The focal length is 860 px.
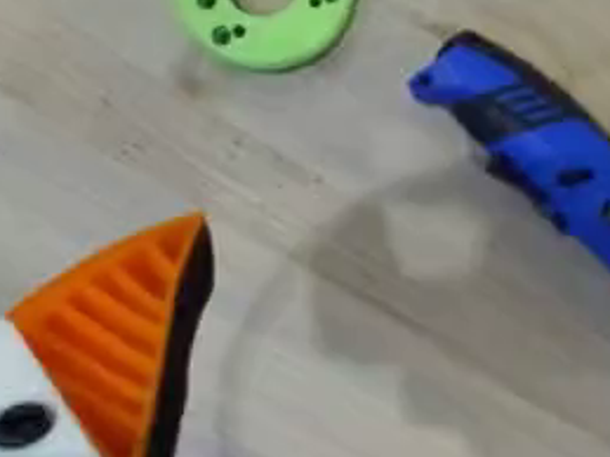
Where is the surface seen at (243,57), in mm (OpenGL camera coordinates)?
(-29, 84, -424)

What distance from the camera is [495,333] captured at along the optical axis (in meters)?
0.438

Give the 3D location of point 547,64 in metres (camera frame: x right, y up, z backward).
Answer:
(0.125, 0.084, -0.429)

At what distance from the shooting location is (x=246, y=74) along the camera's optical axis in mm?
444

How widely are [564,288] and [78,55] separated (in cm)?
27.5

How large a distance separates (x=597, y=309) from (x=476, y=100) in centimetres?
12.9

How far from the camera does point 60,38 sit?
0.452 m

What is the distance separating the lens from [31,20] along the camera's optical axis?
1.487ft

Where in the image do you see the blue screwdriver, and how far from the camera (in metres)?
(564,170), 0.392 metres

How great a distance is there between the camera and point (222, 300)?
451 millimetres

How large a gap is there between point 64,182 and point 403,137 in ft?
0.571

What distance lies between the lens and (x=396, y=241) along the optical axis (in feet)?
1.446

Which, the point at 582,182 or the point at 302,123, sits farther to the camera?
the point at 302,123

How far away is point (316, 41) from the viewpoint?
42.0 centimetres

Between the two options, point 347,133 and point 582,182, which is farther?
point 347,133

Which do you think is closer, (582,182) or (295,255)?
(582,182)

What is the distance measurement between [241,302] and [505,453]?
15.7 centimetres

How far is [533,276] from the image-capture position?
0.435m
